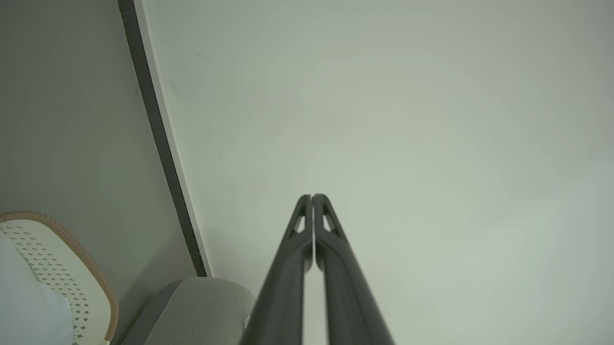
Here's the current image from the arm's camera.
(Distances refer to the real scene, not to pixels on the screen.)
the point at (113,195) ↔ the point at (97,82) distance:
27 cm
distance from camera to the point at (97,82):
51 cm
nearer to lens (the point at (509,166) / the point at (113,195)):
the point at (113,195)
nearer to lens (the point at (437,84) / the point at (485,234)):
the point at (437,84)
